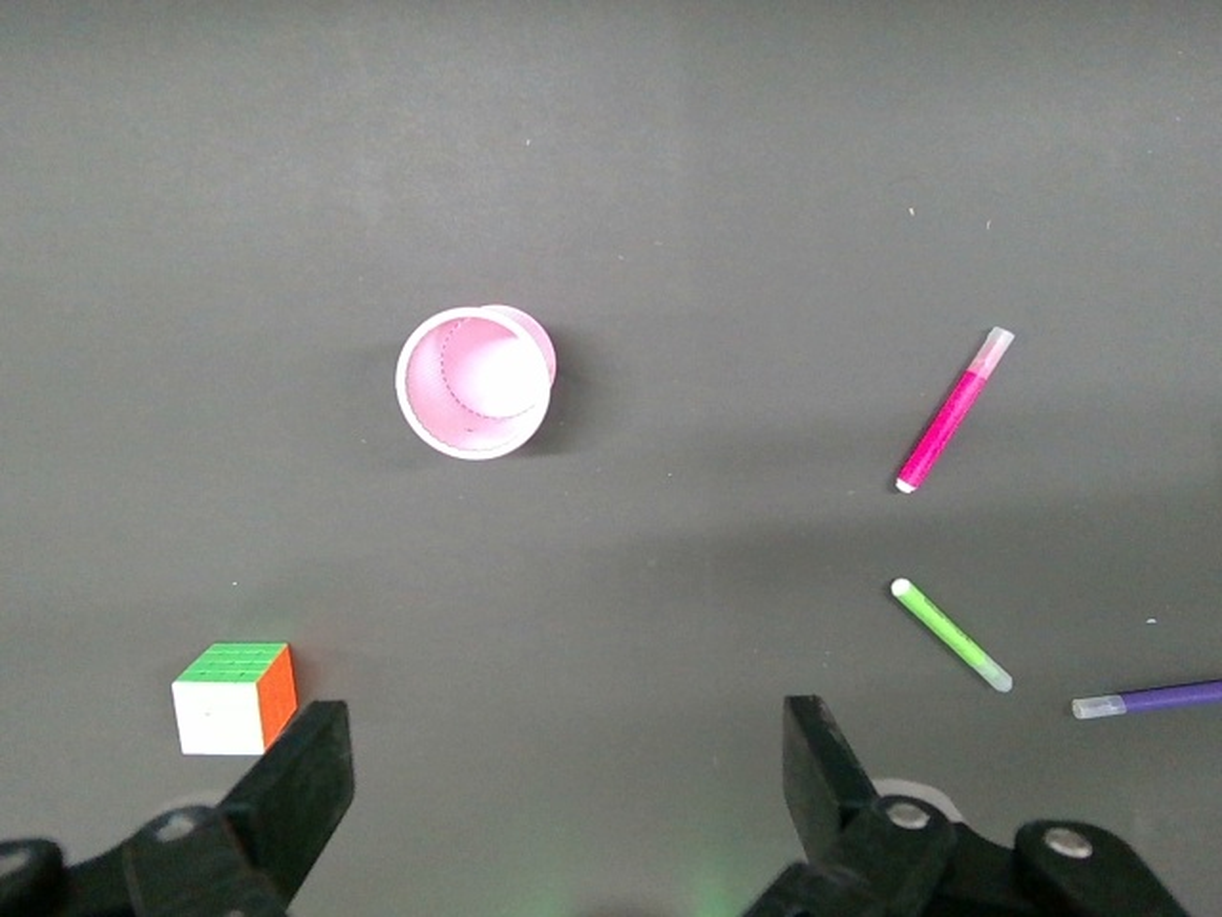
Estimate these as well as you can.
For a vector drawn from the small colour cube seen at (233, 698) to the pink cup in image coordinates, does its horizontal component point left or right?
right
To stack the small colour cube seen at (233, 698) on top of the pink cup, which way across the picture must the small colour cube seen at (233, 698) be moved, left or right?
right
Viewing this photo on a small screen that starts at the top and scrolls down, which of the pink cup or the small colour cube seen at (233, 698) comes into view last?
the small colour cube
